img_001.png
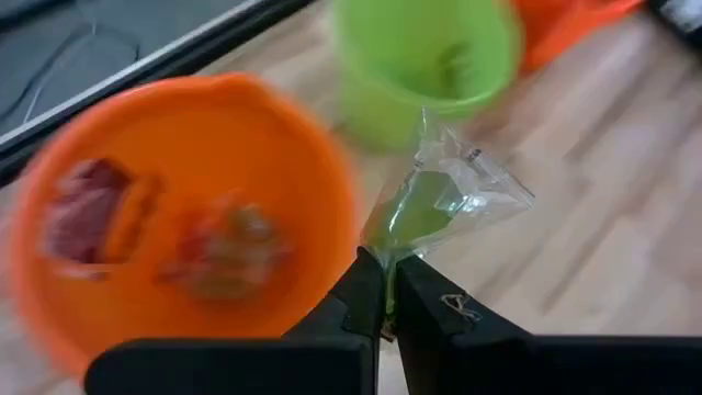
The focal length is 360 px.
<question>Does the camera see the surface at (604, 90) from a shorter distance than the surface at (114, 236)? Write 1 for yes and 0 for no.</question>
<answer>0</answer>
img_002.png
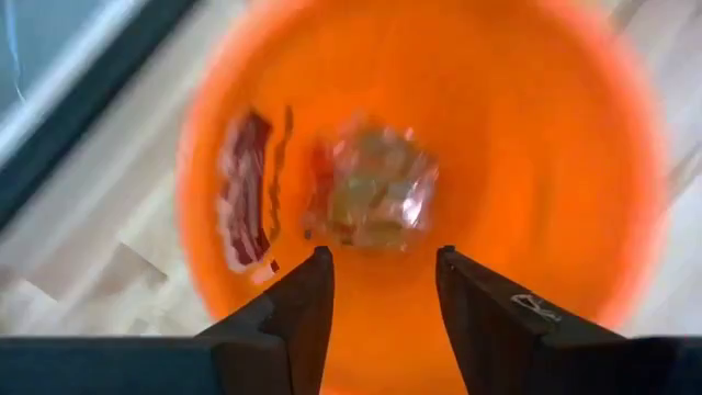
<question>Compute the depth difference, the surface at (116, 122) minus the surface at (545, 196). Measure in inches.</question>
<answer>By about 2.5in.</answer>
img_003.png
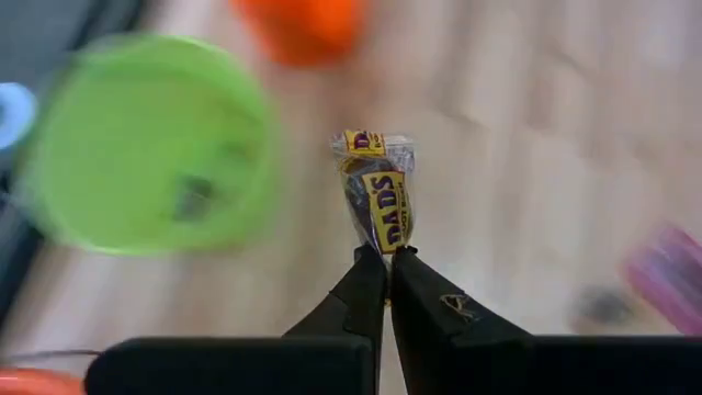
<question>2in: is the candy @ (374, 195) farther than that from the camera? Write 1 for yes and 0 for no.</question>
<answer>1</answer>
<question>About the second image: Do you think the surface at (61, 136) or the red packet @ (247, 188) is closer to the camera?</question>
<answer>The red packet @ (247, 188) sits closer.</answer>
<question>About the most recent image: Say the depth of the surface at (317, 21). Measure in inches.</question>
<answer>The depth is 11.8in.</answer>
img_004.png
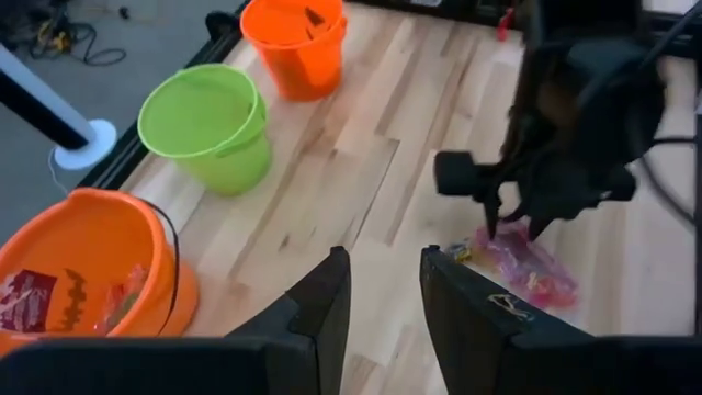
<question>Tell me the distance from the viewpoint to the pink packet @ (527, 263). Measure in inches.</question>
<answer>The depth is 15.9in.</answer>
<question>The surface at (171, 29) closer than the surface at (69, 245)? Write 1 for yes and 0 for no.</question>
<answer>0</answer>
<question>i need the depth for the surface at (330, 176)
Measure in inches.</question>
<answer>Looks like 19.4in.</answer>
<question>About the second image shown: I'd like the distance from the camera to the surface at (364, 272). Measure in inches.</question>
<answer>Estimated at 8.5in.</answer>
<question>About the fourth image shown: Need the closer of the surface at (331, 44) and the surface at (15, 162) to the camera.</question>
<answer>The surface at (331, 44) is closer.</answer>
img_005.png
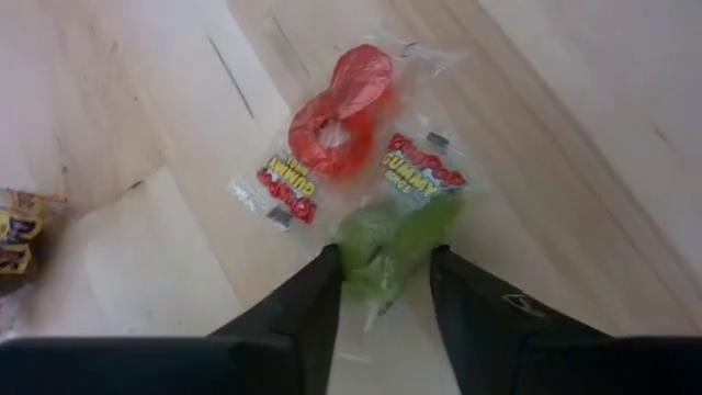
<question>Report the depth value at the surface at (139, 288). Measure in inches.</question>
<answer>Its depth is about 4.5in.</answer>
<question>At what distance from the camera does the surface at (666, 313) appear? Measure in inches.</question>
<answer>4.1in from the camera.</answer>
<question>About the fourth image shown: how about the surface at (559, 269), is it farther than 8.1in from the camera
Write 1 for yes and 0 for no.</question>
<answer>1</answer>
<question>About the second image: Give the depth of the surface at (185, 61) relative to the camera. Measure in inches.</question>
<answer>Depth: 9.2in.</answer>
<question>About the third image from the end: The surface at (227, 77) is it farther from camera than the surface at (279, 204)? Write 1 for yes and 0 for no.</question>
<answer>0</answer>
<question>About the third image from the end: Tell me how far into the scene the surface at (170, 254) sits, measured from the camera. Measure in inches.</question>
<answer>The surface at (170, 254) sits about 12.3in away.</answer>
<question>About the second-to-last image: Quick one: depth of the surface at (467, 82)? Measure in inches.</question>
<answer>21.8in.</answer>
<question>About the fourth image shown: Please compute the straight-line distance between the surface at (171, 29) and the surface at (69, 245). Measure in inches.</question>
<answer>roughly 87.9in</answer>
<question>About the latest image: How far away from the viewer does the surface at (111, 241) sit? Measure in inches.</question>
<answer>4.6in, roughly.</answer>
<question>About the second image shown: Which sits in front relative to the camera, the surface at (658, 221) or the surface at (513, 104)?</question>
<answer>The surface at (658, 221) is closer.</answer>
